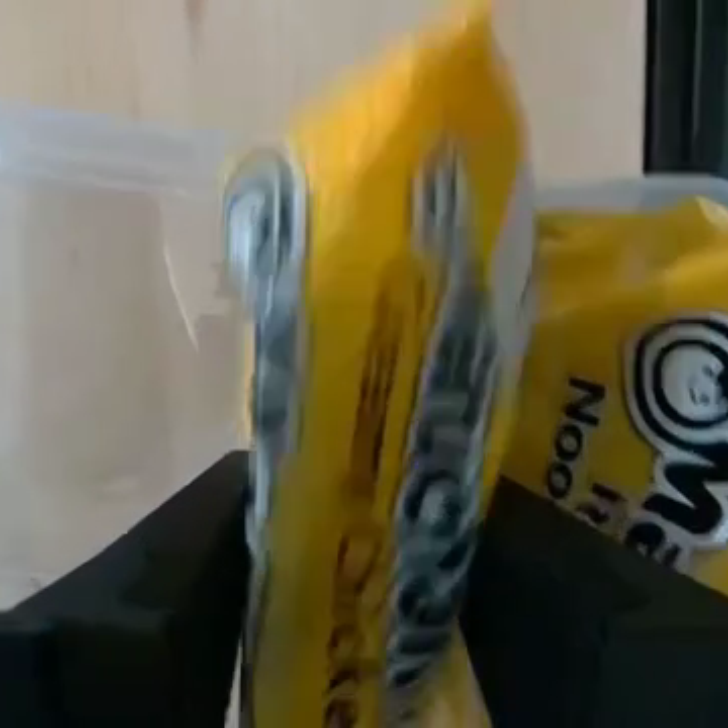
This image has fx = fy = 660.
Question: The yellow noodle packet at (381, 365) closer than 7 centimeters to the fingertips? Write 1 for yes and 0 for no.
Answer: 1

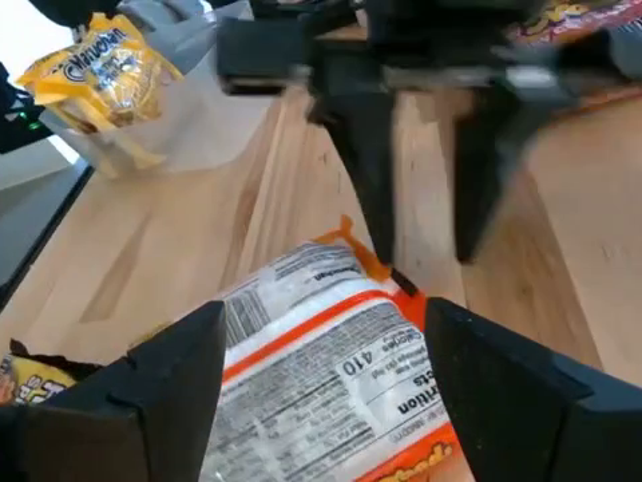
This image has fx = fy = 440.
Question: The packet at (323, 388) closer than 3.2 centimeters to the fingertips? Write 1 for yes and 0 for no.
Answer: 0

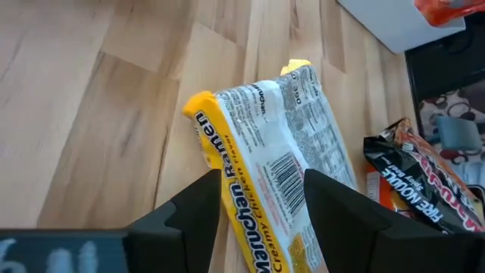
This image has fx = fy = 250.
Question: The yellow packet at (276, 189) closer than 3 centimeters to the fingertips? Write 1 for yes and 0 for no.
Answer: 1

